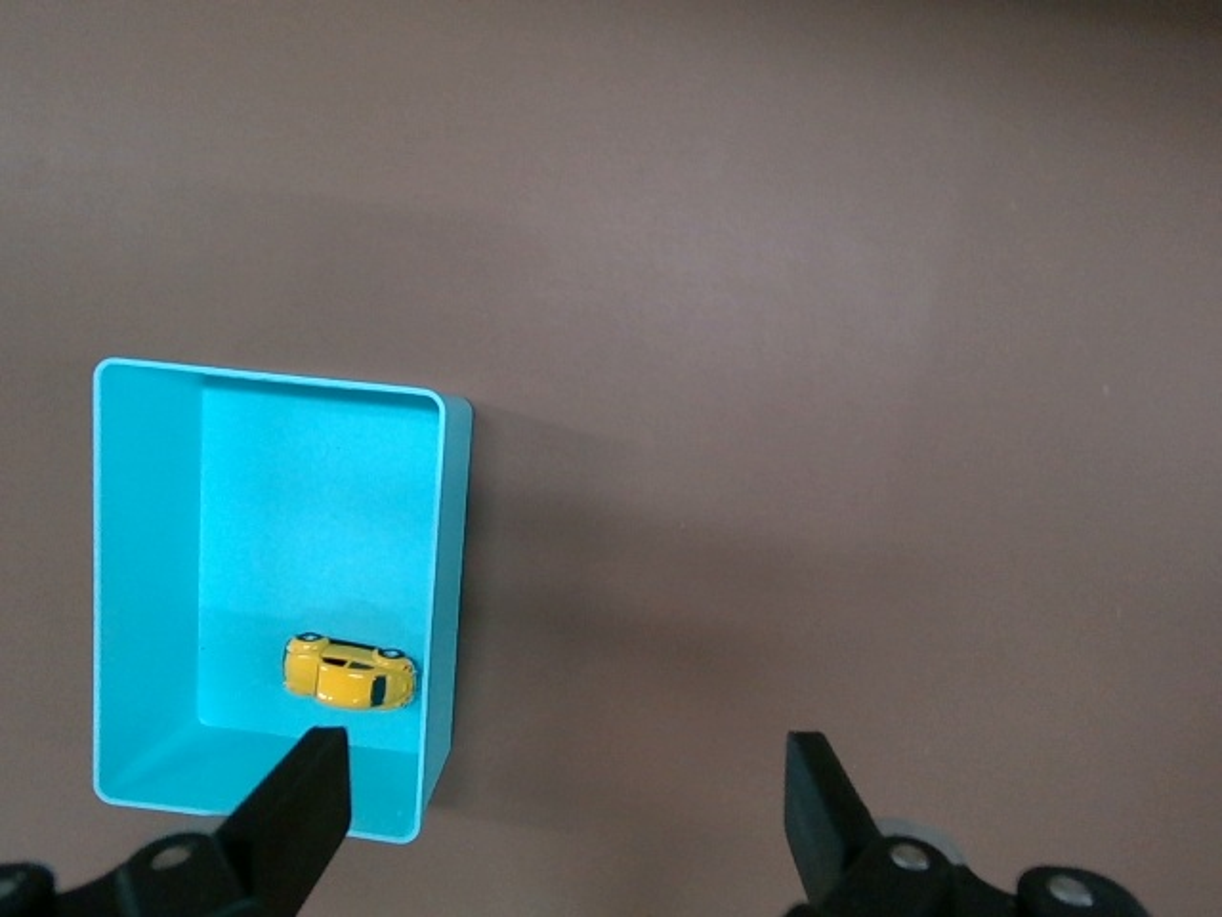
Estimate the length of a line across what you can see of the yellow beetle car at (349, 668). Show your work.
Actual size ~ 5.0 cm
Opposite edges: (342, 708), (355, 644)
Size in pixels = sqrt((355 - 342)**2 + (708 - 644)**2) = 65 px
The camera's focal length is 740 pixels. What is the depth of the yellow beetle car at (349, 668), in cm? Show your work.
Depth = focal length * actual size / size in pixels = 740 * 5.0 / 65 = 56.9 cm
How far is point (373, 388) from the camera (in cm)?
49.2
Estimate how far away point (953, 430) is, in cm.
55.8
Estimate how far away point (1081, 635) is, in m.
0.570
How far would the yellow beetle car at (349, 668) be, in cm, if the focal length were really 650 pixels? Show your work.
Depth = focal length * actual size / size in pixels = 650 * 5.0 / 65 = 50.0 cm
